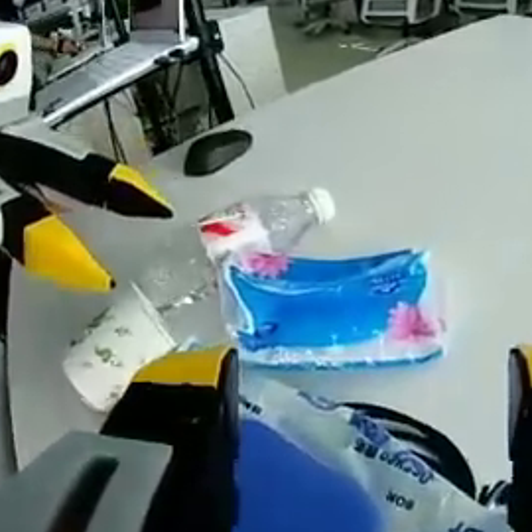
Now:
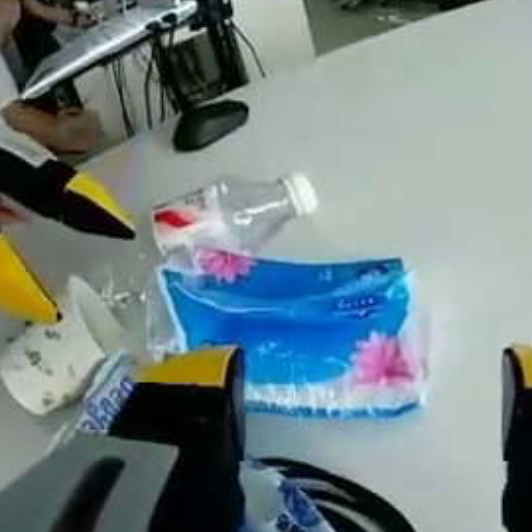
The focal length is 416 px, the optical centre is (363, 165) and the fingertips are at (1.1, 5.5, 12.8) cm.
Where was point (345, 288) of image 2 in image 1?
[377, 268]
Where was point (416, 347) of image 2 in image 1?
[435, 310]
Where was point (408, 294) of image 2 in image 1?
[426, 270]
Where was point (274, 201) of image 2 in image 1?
[299, 212]
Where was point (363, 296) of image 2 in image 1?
[392, 272]
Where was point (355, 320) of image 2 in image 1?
[384, 295]
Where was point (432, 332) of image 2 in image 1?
[446, 298]
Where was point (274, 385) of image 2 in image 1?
[324, 347]
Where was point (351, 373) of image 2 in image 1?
[385, 333]
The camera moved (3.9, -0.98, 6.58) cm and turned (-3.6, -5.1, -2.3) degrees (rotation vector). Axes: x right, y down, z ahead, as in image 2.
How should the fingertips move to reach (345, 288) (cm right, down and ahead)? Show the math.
In image 1: (377, 268)
Lens distortion: small
Without the rotation = (377, 268) rotated by (3.6, 5.1, 2.3) degrees = (410, 242)
Disparity in x = 410 − 345 = 65 px
Pixels from centre = 410 − 363 = 47 px
Depth = (focal length × move right − pixels from centre × move ahead) ÷ disparity = (416 × 3.9 − 47 × 6.58) ÷ 65 = (1622.4 − 309.26) ÷ 65 = 1313.14 ÷ 65 = 20.2 cm
Right of the camera ≈ -0.9 cm
Down from the camera ≈ 6.2 cm
Offset = (right, down, depth) − fingertips = (-0.9, 6.2, 20.2) − (1.1, 5.5, 12.8) = (-2.0, 0.7, 7.4) cm
Between the fingers? no
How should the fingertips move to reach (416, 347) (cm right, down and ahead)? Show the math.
In image 1: (435, 310)
Lens distortion: large, but it mostly cancels out here
Without the rotation = (435, 310) rotated by (3.6, 5.1, 2.3) degrees = (467, 287)
Disparity in y = 287 − 347 = -60 px
Pixels from centre = 287 − 165 = 122 px
Depth = (focal length × move down − pixels from centre × move ahead) ÷ disparity = (416 × (-0.98) − 122 × 6.58) ÷ (-60) = (-407.68 − 802.76) ÷ (-60) = -1210.44 ÷ (-60) = 20.2 cm
Right of the camera ≈ 2.8 cm
Down from the camera ≈ 9.6 cm
Offset = (right, down, depth) − fingertips = (2.8, 9.6, 20.2) − (1.1, 5.5, 12.8) = (1.7, 4.1, 7.4) cm
Between the fingers? no
